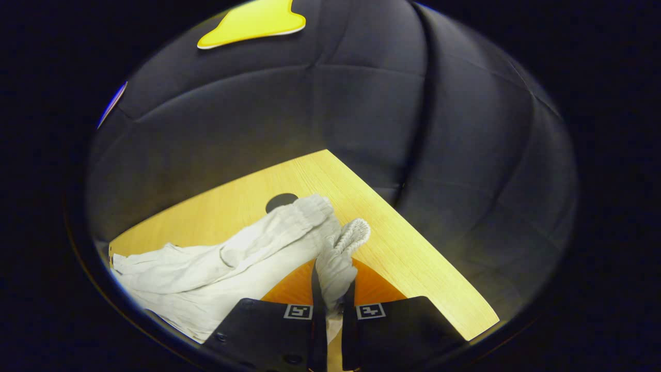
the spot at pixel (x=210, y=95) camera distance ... 16.1 centimeters
